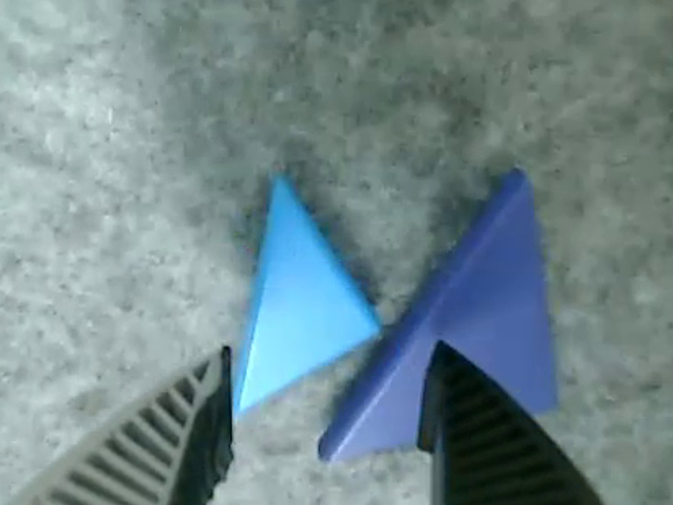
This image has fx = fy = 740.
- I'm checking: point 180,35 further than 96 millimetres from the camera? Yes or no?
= yes
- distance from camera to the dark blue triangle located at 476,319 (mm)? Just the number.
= 147
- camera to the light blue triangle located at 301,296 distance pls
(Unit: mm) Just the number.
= 143
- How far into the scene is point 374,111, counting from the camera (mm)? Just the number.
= 136
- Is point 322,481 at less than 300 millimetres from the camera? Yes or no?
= yes
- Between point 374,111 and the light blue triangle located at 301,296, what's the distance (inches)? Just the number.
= 1.5
